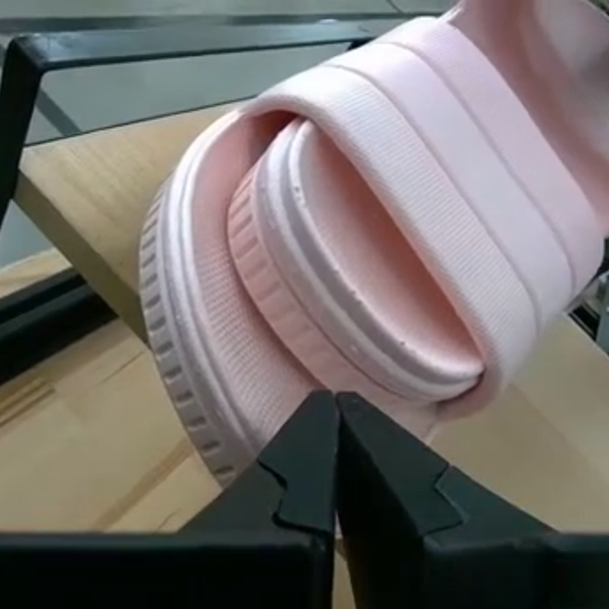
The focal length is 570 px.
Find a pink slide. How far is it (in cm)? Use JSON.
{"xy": [386, 212], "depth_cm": 12.9}
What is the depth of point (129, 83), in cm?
196.4
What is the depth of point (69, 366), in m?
0.288
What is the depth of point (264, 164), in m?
0.124
